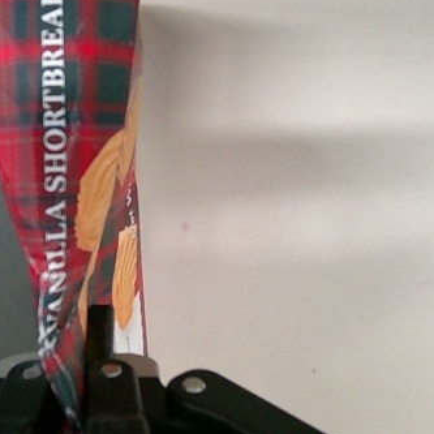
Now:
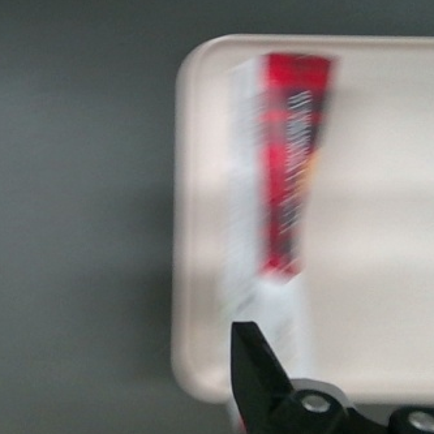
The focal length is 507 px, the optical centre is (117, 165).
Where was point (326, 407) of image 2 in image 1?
on the gripper
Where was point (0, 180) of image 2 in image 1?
out of view
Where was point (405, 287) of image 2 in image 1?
[382, 329]
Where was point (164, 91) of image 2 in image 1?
out of view
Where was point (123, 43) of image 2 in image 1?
out of view
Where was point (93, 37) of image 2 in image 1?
out of view
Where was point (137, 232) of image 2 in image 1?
out of view
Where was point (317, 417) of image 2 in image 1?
on the gripper
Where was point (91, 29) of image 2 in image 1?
out of view
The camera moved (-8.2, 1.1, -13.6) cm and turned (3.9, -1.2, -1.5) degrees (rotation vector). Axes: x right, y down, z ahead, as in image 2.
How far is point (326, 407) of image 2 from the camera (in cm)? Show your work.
Same point in image 1: it moves with the camera, so can't triangulate
Estimated depth ≈ 10.0 cm
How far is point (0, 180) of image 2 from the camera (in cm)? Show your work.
Same point in image 1: out of view, so can't triangulate
Estimated depth ≈ 37.8 cm
